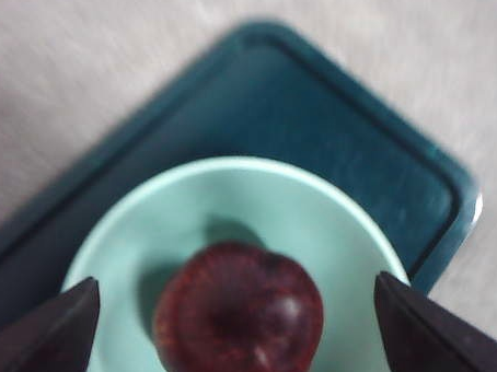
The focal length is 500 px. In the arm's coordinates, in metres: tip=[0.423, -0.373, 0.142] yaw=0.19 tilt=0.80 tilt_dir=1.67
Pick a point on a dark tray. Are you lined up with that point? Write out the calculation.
Dark tray: pixel (264, 94)
Where the gripper would land, going straight down: (228, 321)
Offset right in the image ≈ 0.022 m
Offset up in the image ≈ 0.124 m
Image right, in the arm's axes = (cos(yaw), sin(yaw)) = (cos(0.19), sin(0.19)) = (0.982, 0.189)
Image up, in the arm's axes = (-sin(yaw), cos(yaw)) = (-0.189, 0.982)
Move = offset right × image right + offset up × image up = 0.022 × (0.982, 0.189) + 0.124 × (-0.189, 0.982) = (-0.002, 0.126) m
Target = tip + move = (0.423, -0.373) + (-0.002, 0.126) = (0.421, -0.247) m
Distance to move = √((-0.002)² + 0.126²) = 0.126 m
Lined up (within 0.02 m)? 0.126 ≥ 0.02, so no
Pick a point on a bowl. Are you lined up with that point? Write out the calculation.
Bowl: pixel (273, 204)
Where the gripper would land, going straight down: (228, 321)
Offset right in the image ≈ 0.020 m
Offset up in the image ≈ 0.051 m
Image right, in the arm's axes = (cos(yaw), sin(yaw)) = (cos(0.19), sin(0.19)) = (0.982, 0.189)
Image up, in the arm's axes = (-sin(yaw), cos(yaw)) = (-0.189, 0.982)
Move = offset right × image right + offset up × image up = 0.020 × (0.982, 0.189) + 0.051 × (-0.189, 0.982) = (0.010, 0.054) m
Target = tip + move = (0.423, -0.373) + (0.010, 0.054) = (0.433, -0.319) m
Distance to move = √(0.010² + 0.054²) = 0.055 m
Lined up (within 0.02 m)? 0.055 ≥ 0.02, so no
